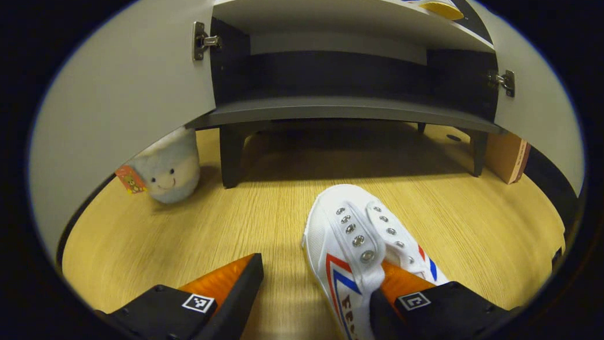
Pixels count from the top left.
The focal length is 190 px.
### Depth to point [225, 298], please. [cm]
7.0

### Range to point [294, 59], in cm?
30.1

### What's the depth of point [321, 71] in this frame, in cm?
31.8

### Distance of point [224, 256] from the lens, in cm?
15.3

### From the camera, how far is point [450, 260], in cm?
12.0

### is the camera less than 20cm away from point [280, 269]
Yes.

